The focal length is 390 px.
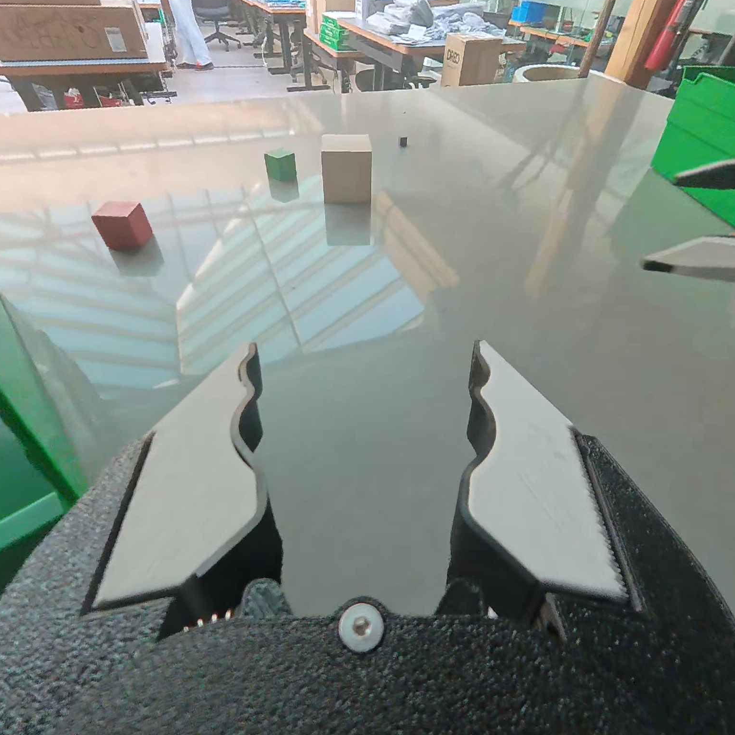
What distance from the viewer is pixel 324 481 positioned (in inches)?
7.81

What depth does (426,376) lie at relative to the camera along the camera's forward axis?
0.824 ft

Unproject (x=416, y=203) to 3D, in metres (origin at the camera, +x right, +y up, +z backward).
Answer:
(0.053, 0.177, -0.428)

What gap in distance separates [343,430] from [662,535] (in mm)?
168

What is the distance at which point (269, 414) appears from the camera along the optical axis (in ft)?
0.748

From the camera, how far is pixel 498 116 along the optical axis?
0.661 m

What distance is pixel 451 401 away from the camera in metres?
0.237

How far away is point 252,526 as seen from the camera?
6.8 cm

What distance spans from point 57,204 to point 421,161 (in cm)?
41.7

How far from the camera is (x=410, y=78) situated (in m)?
2.326

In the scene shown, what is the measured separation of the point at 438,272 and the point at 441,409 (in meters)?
0.149

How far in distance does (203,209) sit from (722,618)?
46.4 centimetres

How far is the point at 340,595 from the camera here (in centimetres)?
16.1

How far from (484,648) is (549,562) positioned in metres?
0.021

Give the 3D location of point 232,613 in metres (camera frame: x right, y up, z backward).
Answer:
(-0.024, -0.044, -0.067)

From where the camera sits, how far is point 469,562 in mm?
73

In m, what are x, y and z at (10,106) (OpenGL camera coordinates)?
(-3.412, 2.480, -3.856)
